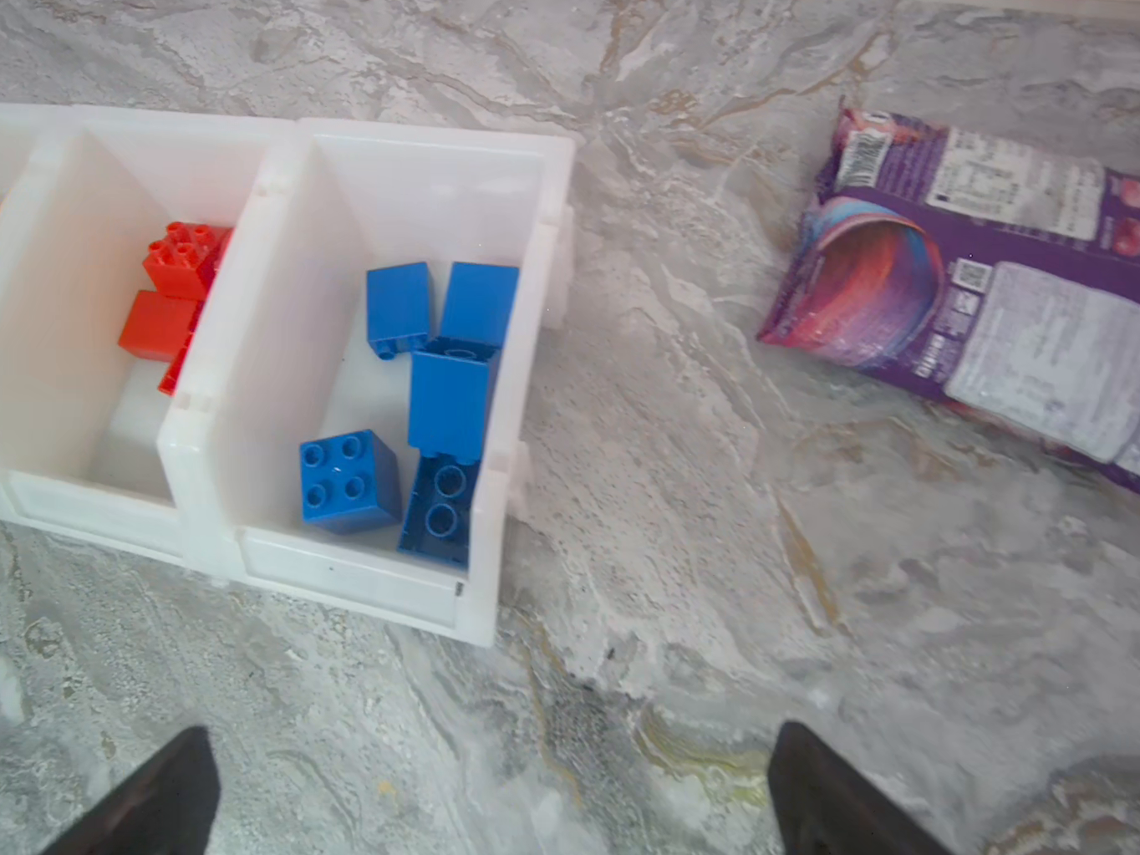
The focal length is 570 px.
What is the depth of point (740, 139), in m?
0.299
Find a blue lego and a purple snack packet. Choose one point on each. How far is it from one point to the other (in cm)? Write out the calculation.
Blue lego: at (397, 287), depth ≈ 27.8 cm
Purple snack packet: at (1049, 290), depth ≈ 22.2 cm
Offset in the image plane ≈ 26.6 cm
Depth offset = 27.8 - 22.2 = 5.6 cm
Total distance = √(offset in the image plane² + depth offset²) = √(26.6² + 5.6²) = 27.2 cm
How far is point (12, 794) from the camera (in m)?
0.255
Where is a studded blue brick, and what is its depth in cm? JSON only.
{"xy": [347, 464], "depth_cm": 23.1}
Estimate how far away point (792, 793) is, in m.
0.087
